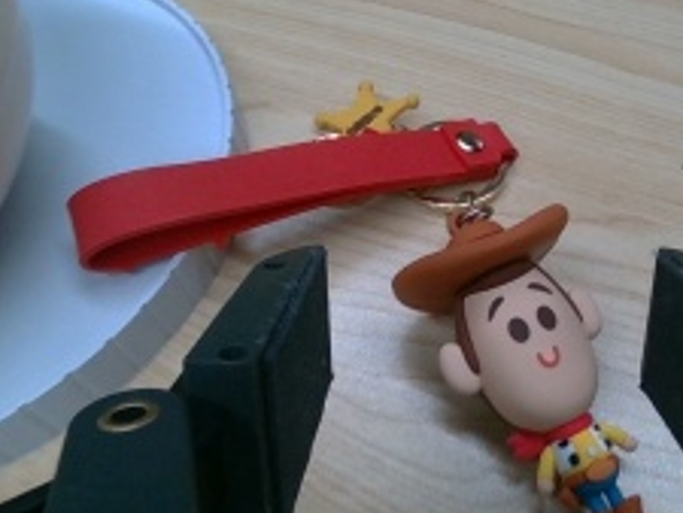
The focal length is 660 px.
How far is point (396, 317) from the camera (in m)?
0.158
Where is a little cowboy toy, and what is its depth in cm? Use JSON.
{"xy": [520, 356], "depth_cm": 12.8}
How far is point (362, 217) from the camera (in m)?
0.173
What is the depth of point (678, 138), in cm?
18.8
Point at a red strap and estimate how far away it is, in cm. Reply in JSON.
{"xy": [153, 210], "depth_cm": 13.9}
